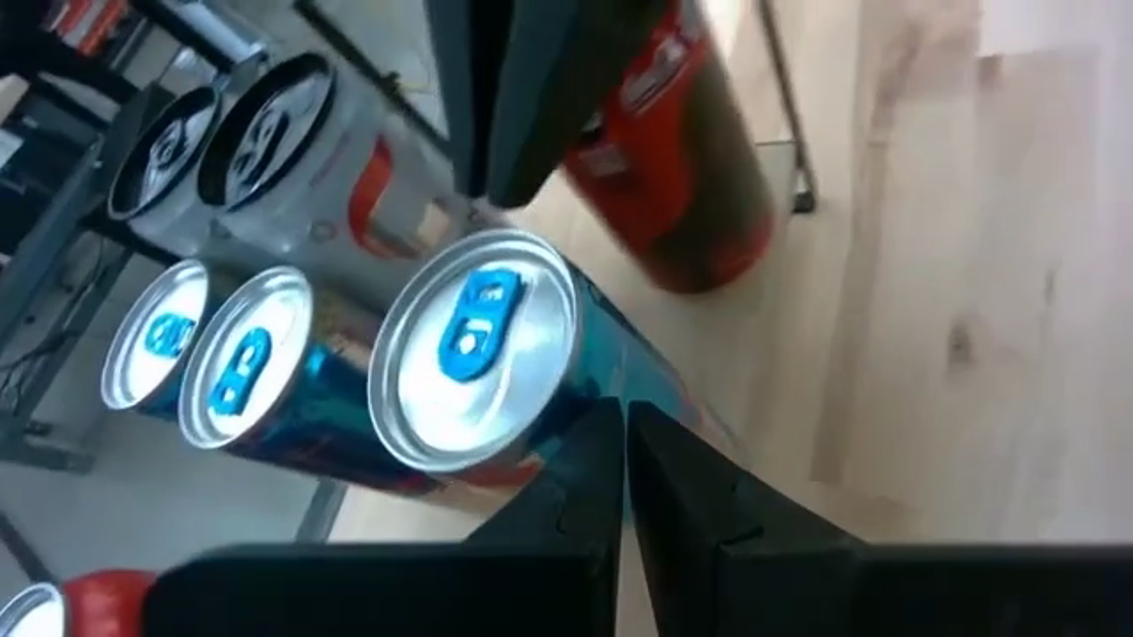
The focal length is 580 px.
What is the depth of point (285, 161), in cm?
14.0
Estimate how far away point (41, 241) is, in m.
2.027
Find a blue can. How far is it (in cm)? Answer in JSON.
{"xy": [508, 344], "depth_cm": 10.9}
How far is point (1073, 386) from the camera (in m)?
0.208
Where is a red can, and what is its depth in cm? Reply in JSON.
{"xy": [89, 607], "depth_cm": 16.8}
